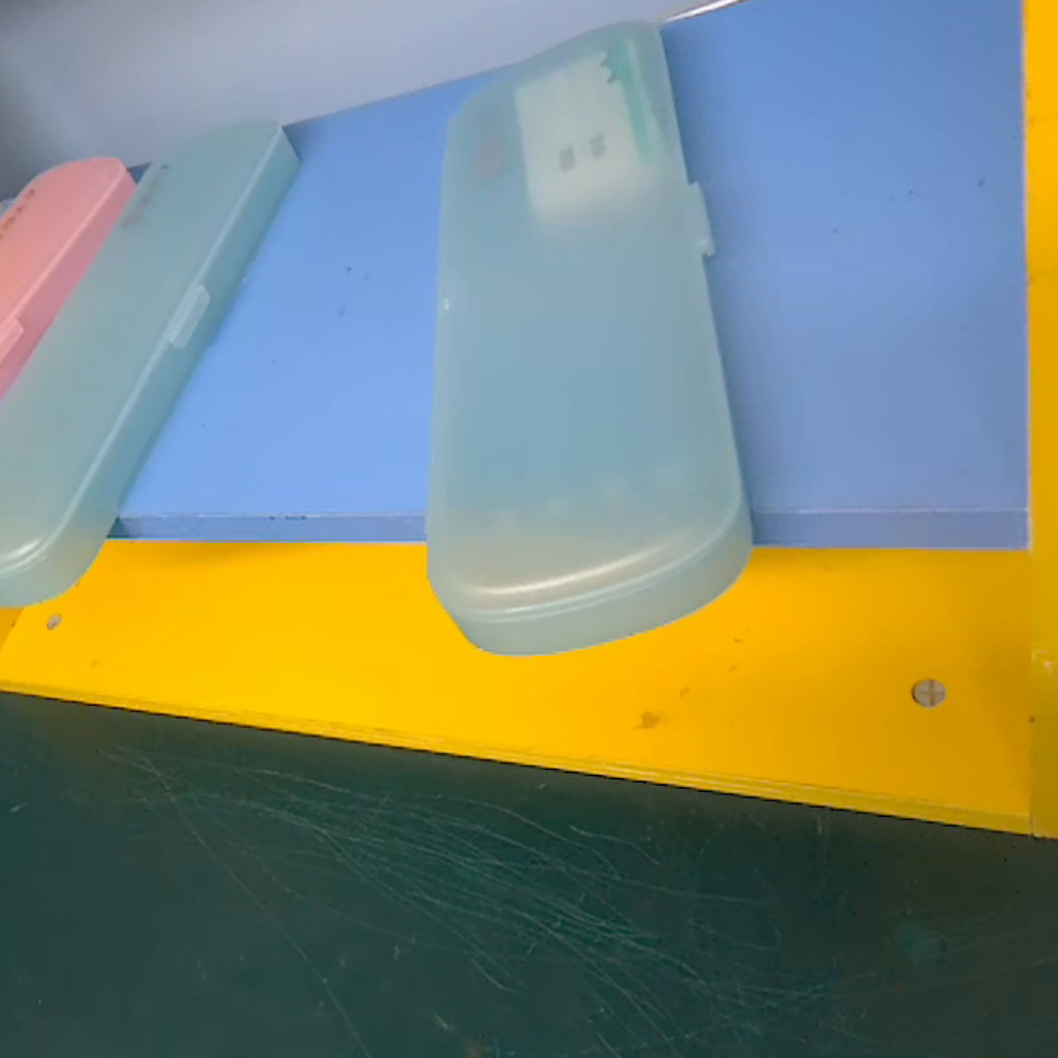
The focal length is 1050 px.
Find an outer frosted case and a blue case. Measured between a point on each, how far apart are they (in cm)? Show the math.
Outer frosted case: pixel (584, 520), depth ≈ 24.3 cm
Blue case: pixel (30, 506), depth ≈ 35.4 cm
Gap across the image ≈ 16.6 cm
Depth gap = 35.4 - 24.3 = 11.1 cm
Total distance = √(gap across the image² + depth gap²) = √(16.6² + 11.1²) = 20.0 cm
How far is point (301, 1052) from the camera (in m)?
0.383
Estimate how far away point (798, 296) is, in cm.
27.0
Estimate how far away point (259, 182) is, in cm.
41.1
